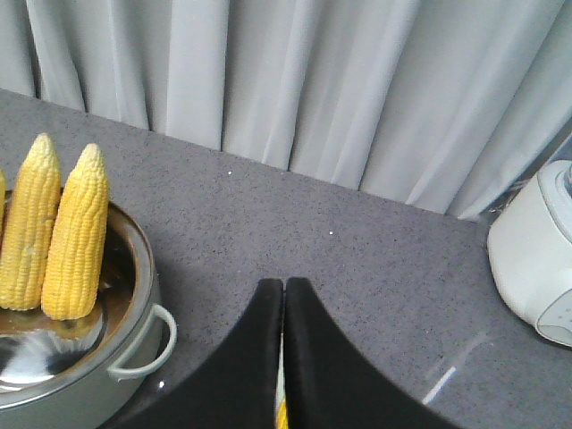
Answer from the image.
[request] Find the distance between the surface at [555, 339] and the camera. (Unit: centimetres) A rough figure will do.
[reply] I'd say 57 centimetres.
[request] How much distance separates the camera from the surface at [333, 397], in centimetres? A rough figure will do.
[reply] It's 7 centimetres away.
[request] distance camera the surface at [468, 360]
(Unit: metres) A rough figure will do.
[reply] 0.55 metres from the camera.
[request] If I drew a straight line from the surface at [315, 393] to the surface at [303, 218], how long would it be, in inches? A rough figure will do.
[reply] Around 24 inches, point to point.
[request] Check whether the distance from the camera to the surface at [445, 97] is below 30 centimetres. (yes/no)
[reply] no
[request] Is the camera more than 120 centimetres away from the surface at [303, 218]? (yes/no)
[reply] no
